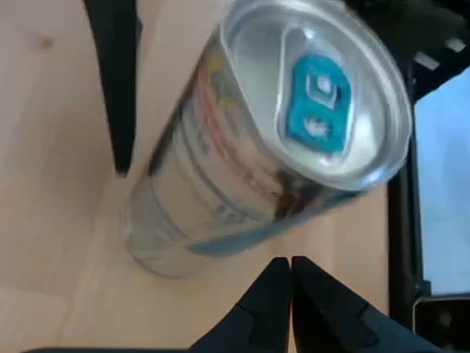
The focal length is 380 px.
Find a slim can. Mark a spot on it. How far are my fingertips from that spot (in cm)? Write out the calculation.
Where the fingertips would meet: at (286, 272), depth ~ 11.0 cm
Slim can: at (286, 138), depth ~ 7.8 cm
Forward = object depth - fingertip depth = 7.8 - 11.0 = -3.2 cm
Right of the fingertips ~ -0.3 cm
Down from the fingertips ~ -3.3 cm
Straight-line distance = sqrt(forward**2 + right**2 + down**2) = sqrt((-3.2)**2 + (-0.3)**2 + (-3.3)**2) = 4.6 cm
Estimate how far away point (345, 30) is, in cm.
9.3
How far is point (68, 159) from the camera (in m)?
0.189
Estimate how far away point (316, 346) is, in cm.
7.6
